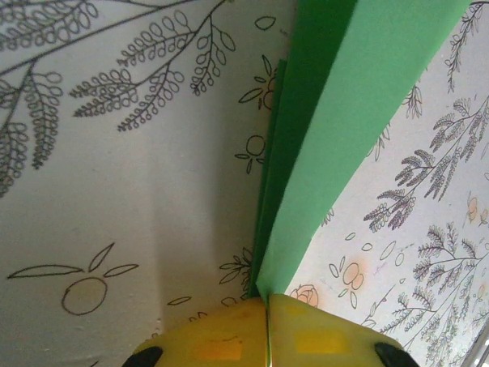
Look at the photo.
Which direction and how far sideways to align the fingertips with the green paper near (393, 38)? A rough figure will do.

Right: 4 cm.

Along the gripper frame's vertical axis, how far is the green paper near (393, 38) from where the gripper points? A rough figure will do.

Up: 7 cm.

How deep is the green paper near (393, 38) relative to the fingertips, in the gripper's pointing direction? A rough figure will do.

Roughly 3 cm.

